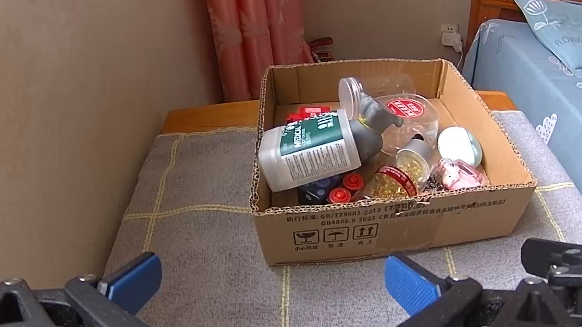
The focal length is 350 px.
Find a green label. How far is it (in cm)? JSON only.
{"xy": [319, 129], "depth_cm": 29.3}
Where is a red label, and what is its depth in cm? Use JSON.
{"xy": [409, 108], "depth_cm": 36.1}
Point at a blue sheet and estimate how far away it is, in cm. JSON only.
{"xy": [558, 108], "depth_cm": 65.4}
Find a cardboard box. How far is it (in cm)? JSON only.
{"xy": [378, 227], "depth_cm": 26.6}
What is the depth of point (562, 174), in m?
0.333
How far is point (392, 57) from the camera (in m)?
1.385
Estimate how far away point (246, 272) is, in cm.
30.3
